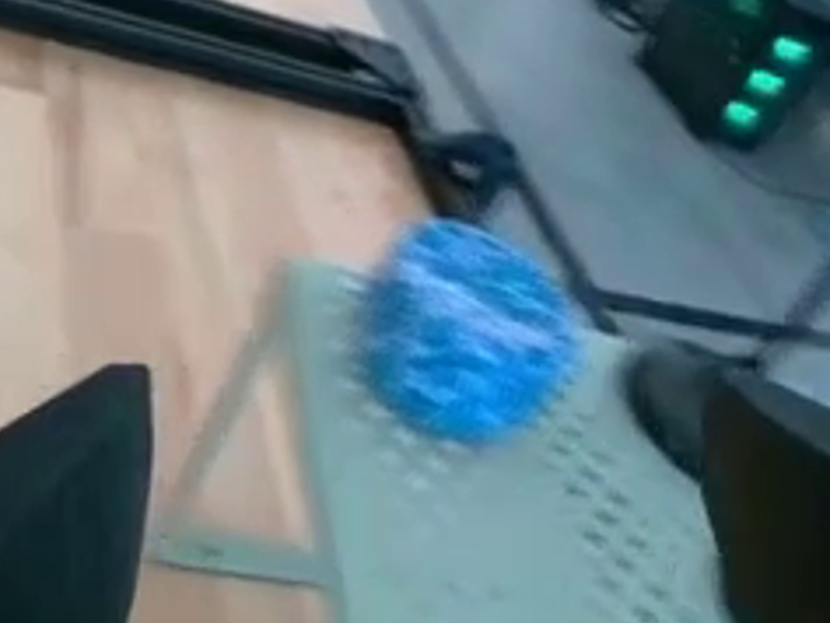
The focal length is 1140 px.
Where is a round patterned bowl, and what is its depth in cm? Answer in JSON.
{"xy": [464, 316], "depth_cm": 30.8}
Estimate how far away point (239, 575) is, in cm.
43.1
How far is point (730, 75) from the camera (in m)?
3.469
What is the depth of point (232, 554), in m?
0.435
